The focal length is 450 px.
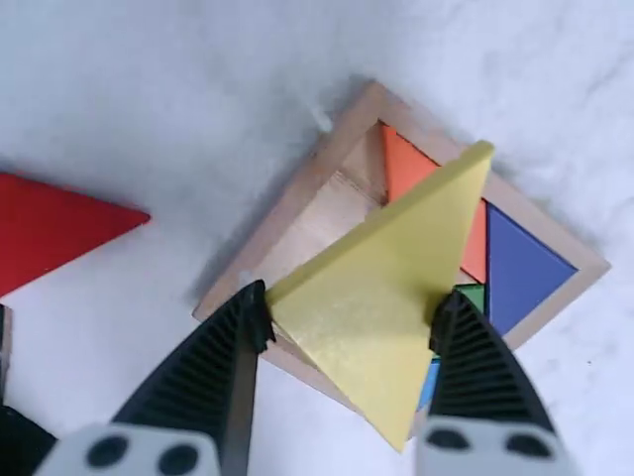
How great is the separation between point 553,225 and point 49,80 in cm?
19.7

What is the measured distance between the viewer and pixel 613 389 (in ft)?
0.705

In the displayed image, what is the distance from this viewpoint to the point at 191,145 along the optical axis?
0.174 m

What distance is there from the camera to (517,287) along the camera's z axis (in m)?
0.182

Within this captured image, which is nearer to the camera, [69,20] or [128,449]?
[128,449]

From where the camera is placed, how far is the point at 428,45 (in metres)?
0.160

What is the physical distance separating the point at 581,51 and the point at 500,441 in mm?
138

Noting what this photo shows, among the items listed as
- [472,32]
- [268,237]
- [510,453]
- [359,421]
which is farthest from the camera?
[359,421]

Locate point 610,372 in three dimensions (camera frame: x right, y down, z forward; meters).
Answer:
(0.140, 0.066, 0.210)

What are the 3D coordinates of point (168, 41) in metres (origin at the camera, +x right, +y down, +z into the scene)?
(-0.051, -0.068, 0.162)

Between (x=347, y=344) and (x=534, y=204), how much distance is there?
0.303 feet

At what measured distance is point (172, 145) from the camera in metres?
0.175

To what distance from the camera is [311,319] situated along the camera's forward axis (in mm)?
124

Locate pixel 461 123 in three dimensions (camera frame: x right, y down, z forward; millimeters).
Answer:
(54, -39, 164)

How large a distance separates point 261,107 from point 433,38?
0.215 feet

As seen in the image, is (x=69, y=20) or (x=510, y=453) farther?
(x=69, y=20)

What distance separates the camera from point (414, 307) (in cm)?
12.7

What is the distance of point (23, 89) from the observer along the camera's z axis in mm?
170

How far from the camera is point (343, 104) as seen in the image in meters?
0.164

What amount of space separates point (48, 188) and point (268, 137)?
9.2 centimetres

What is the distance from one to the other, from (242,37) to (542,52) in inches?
4.09

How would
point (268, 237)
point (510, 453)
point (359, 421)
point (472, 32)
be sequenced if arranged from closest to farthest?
point (510, 453), point (472, 32), point (268, 237), point (359, 421)

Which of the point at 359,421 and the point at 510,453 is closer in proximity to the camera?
the point at 510,453
